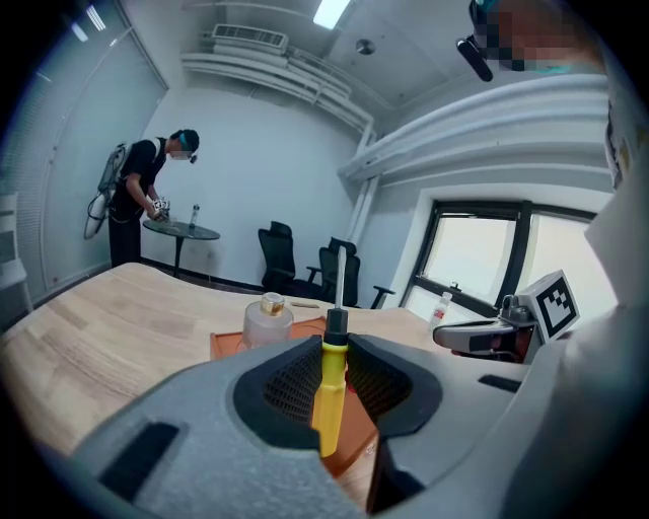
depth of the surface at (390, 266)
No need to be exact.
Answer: 1.5 m.
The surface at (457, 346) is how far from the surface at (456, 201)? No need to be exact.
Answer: 1.7 m.
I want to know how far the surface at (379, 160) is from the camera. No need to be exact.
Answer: 1.4 m.
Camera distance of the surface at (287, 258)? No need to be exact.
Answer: 1.7 m.
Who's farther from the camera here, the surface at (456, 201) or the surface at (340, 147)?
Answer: The surface at (340, 147).
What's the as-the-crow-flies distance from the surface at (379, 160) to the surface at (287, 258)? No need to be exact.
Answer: 1.5 m.
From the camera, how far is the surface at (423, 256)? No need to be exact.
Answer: 1.4 m.
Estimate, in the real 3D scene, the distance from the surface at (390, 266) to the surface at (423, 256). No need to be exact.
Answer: 0.4 m.
